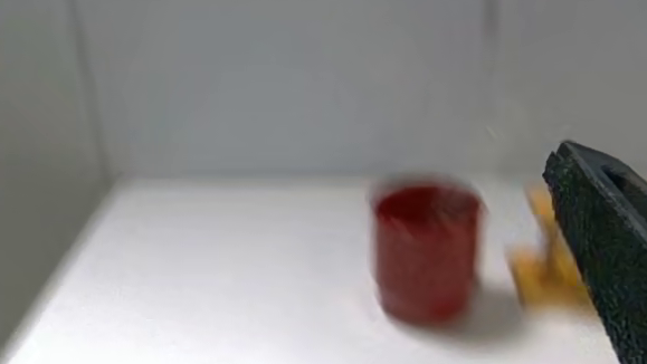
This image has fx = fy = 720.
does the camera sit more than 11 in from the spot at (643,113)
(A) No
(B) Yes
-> B
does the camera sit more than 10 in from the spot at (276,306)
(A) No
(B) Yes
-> B
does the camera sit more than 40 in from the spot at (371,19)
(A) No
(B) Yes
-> A
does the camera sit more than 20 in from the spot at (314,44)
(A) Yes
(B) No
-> A
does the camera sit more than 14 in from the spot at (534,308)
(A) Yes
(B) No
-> A
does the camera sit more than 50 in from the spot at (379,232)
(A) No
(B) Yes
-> A
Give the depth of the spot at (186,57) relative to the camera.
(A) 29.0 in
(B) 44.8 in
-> A
